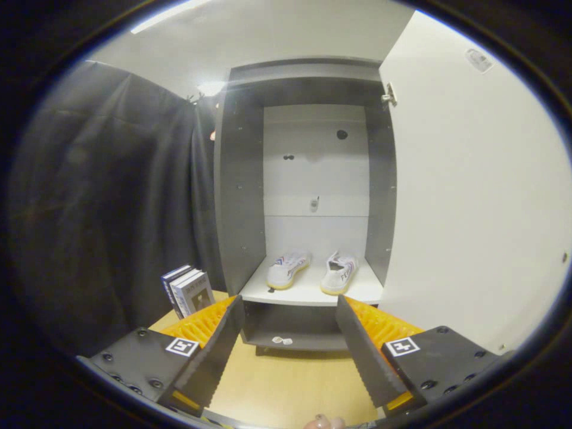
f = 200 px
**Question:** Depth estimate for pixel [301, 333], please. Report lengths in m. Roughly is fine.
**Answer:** It's roughly 0.45 m from the lens.

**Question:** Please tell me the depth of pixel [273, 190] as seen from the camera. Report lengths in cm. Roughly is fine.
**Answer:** Pixel [273, 190] sits about 65 cm away.

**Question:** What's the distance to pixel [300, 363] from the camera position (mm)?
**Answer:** About 422 mm from the camera.

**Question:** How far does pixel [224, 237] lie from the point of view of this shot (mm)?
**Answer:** 375 mm.

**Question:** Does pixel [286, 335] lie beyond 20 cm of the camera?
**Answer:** Yep.

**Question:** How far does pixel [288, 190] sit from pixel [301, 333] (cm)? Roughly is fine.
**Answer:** Straight line: 51 cm.

